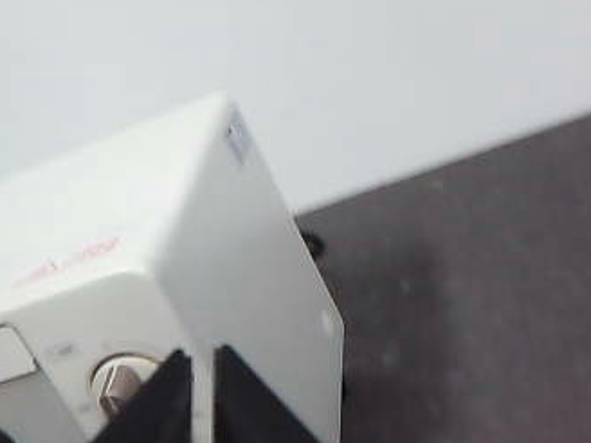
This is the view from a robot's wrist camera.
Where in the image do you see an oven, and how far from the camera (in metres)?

column 58, row 308, 0.299 metres

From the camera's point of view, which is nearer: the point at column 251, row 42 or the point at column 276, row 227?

The closer one is the point at column 276, row 227.

